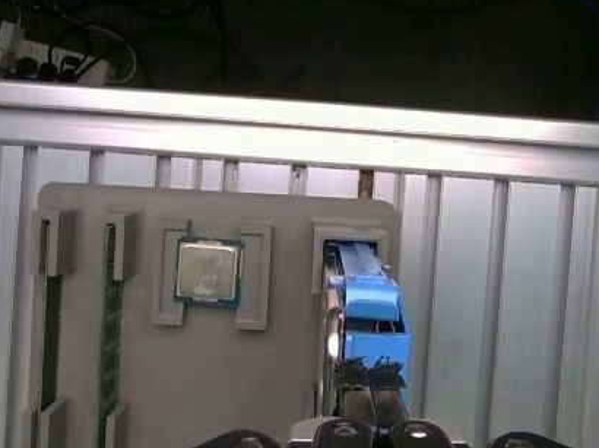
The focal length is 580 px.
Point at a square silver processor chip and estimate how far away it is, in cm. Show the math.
Pixel: (208, 263)
Opposite edges: (176, 269), (240, 275)
Span in pixels = sqrt((240 - 176)^2 + (275 - 269)^2) = 64 px
True span: about 3.5 cm
Depth = focal length * true span / span in pixels = 580 * 3.5 / 64 = 31.7 cm
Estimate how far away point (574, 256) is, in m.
0.34
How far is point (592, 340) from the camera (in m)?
0.34
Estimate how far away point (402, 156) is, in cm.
33.9
